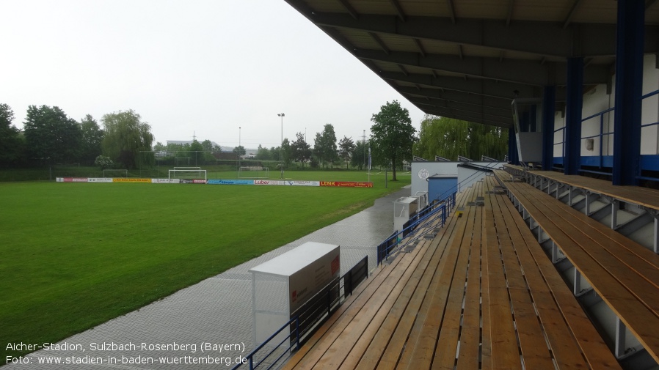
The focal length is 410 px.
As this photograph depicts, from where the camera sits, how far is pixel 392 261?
929cm

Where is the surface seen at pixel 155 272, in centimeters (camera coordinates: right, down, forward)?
(-545, 277, 1288)

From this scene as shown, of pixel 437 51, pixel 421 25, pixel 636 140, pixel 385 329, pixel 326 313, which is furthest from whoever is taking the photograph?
pixel 437 51

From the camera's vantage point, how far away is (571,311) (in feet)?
14.0

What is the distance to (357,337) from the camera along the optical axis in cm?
474

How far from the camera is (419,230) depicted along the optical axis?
1248cm

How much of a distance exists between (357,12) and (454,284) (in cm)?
726

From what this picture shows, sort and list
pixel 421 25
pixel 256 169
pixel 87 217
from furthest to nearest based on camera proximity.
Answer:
pixel 256 169, pixel 87 217, pixel 421 25

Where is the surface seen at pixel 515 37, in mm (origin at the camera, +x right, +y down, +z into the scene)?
(4297, -3407, 9461)

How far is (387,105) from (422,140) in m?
14.5

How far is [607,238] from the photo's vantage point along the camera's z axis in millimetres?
4844

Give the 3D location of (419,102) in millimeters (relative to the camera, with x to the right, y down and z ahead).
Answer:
(5195, -4750, 23672)

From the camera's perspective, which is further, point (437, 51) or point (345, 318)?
point (437, 51)

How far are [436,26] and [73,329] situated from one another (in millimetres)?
10615

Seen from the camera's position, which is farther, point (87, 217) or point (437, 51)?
point (87, 217)

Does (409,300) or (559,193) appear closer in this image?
(409,300)

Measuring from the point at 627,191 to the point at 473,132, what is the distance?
42484mm

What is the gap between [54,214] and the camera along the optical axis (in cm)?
2597

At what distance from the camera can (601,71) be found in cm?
1127

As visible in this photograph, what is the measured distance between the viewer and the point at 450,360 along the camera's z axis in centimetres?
379

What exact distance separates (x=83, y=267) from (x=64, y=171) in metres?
69.0

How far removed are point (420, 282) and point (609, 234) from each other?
2.58 m

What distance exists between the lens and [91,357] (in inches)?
293
